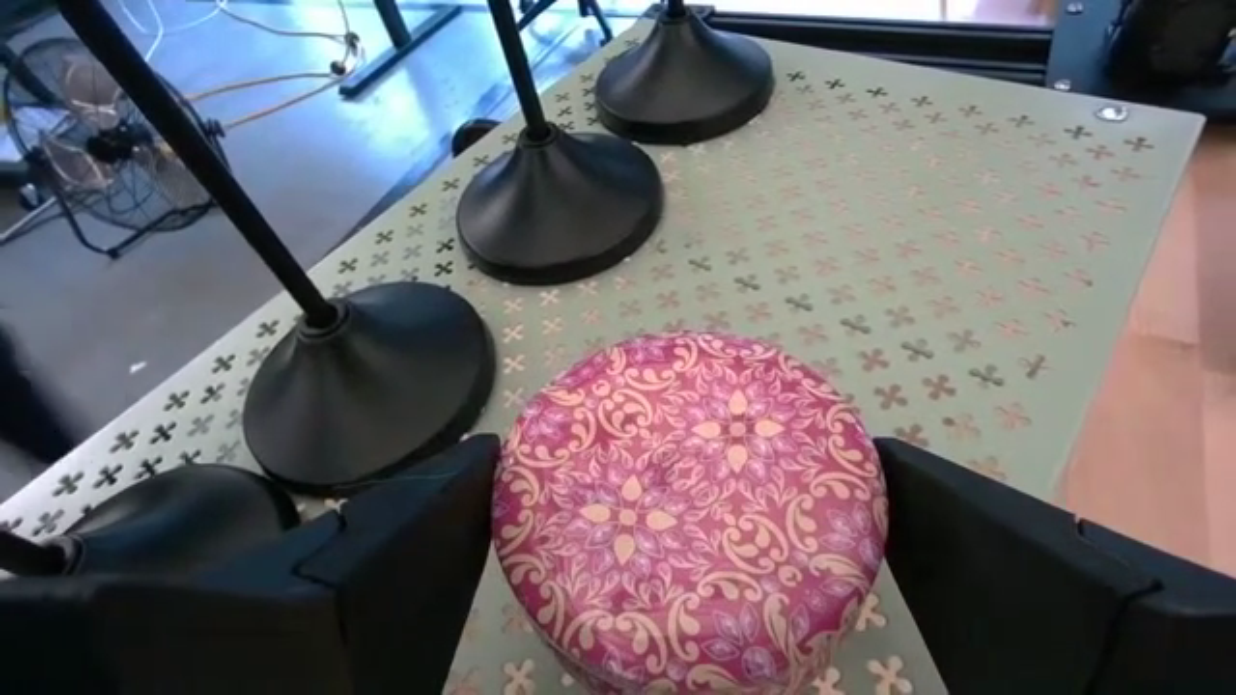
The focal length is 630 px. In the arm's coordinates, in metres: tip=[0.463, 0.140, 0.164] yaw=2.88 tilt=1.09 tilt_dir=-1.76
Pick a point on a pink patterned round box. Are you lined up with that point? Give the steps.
Pink patterned round box: pixel (686, 504)
Going straight down, the gripper lands at: (681, 462)
Gap right in the image: about 0.000 m
Gap up in the image: about -0.016 m
Image right, in the arm's axes = (cos(yaw), sin(yaw)) = (cos(2.88), sin(2.88)) = (-0.966, 0.259)
Image up, in the arm's axes = (-sin(yaw), cos(yaw)) = (-0.259, -0.966)
Move = gap right * image right + gap up * image up = 0.000 * (-0.966, 0.259) + (-0.016) * (-0.259, -0.966) = (0.004, 0.015) m
Target = tip + move = (0.463, 0.140) + (0.004, 0.015) = (0.467, 0.155) m
Distance to move = sqrt(0.004^2 + 0.015^2) = 0.016 m
Lined up (within 0.02 m)? 0.016 < 0.02, so yes
